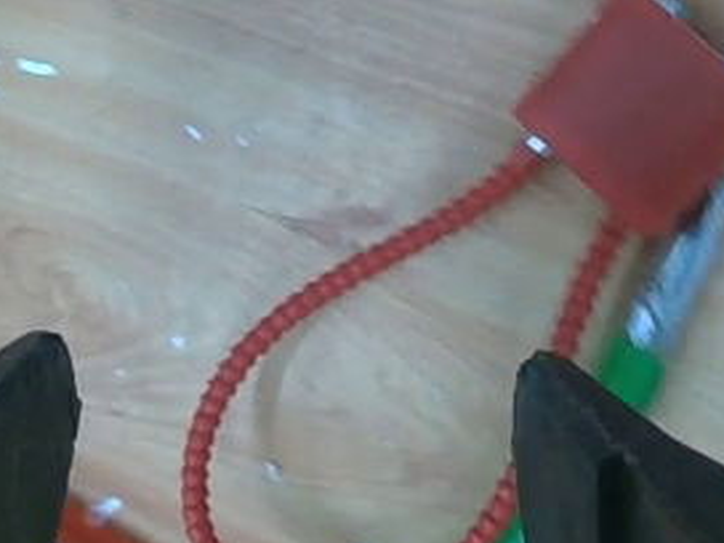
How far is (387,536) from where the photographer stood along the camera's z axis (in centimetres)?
24.2

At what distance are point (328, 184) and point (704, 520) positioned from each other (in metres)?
0.15

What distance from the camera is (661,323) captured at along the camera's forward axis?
0.21 meters

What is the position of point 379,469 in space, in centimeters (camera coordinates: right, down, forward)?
(0.3, 4.1, 23.9)

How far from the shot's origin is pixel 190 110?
0.23m

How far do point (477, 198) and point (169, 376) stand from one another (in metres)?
0.08

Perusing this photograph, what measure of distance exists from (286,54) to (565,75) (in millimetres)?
57

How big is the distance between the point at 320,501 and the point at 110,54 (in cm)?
10.4

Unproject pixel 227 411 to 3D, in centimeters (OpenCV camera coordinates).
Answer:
(-2.9, 3.0, 24.5)

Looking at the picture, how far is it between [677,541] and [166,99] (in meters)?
0.17

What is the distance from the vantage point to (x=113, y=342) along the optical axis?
24.9 centimetres

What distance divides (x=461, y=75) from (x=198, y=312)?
75 mm

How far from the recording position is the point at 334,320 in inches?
9.24

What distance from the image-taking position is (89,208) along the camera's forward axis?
24.3 cm

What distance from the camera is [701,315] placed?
21.5 cm

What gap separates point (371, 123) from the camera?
224 millimetres

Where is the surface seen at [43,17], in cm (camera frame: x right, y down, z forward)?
(-6.7, -5.4, 23.7)

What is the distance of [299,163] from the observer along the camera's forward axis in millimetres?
229
